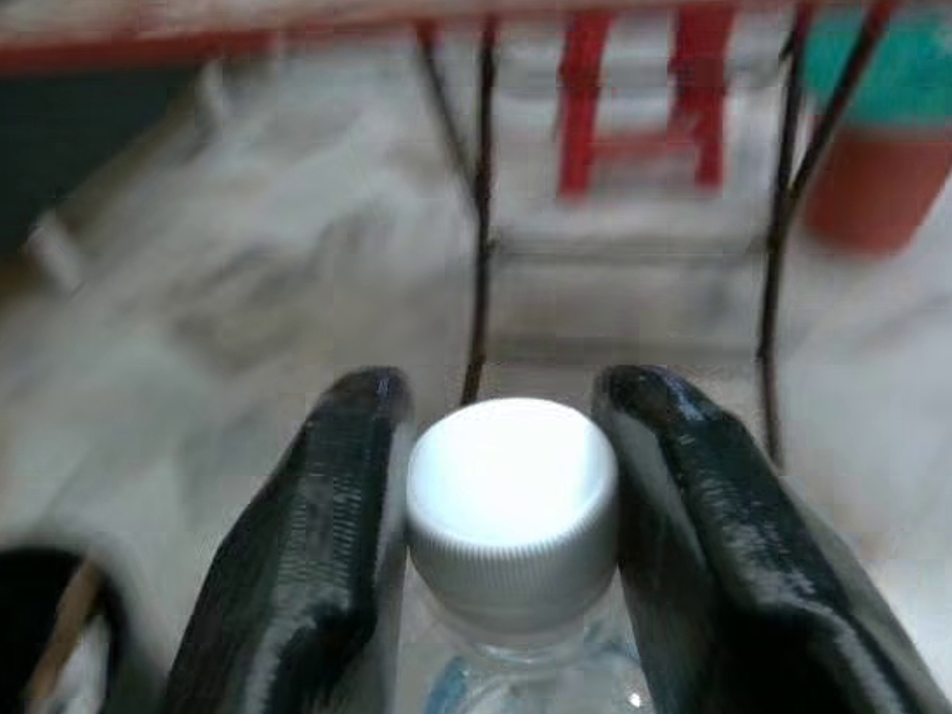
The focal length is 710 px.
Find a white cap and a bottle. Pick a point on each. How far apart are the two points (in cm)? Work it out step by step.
White cap: pixel (511, 520), depth ≈ 8.0 cm
Bottle: pixel (539, 454), depth ≈ 8.7 cm
Difference across the image ≈ 0.7 cm
Depth difference = 8.7 - 8.0 = 0.7 cm
Straight-line distance = √(difference across the image² + depth difference²) = √(0.7² + 0.7²) = 1.0 cm
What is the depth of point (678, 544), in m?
0.067
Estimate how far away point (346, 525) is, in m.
0.062
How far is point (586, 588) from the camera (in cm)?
8.3
